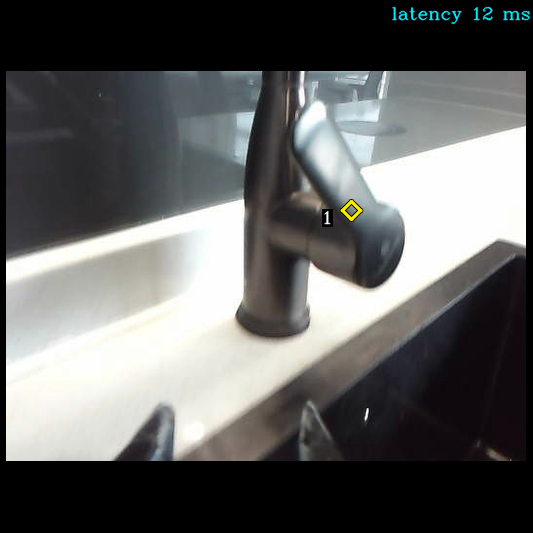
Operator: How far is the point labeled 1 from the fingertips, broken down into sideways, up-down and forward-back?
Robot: Move the gripper 0.038 m right, 0.002 m up and 0.105 m forward.
